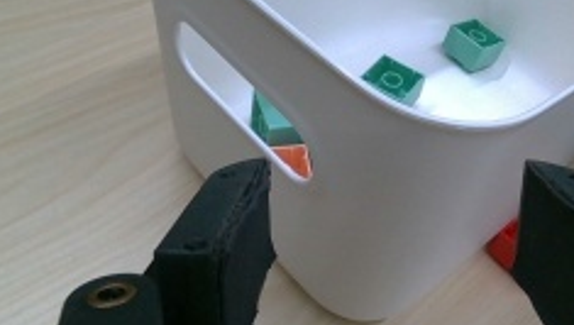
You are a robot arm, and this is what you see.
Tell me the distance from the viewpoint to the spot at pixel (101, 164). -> 30.2 cm.
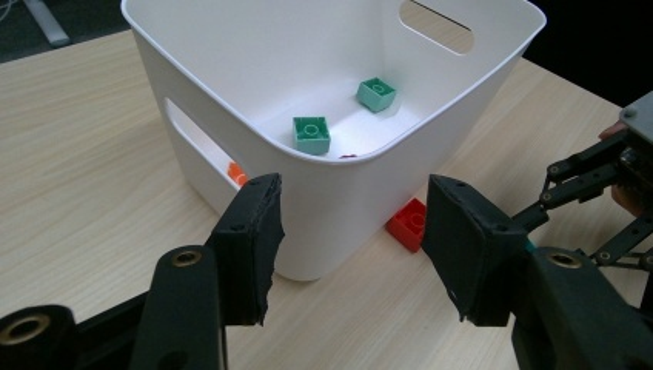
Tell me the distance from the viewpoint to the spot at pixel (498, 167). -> 35.9 cm.
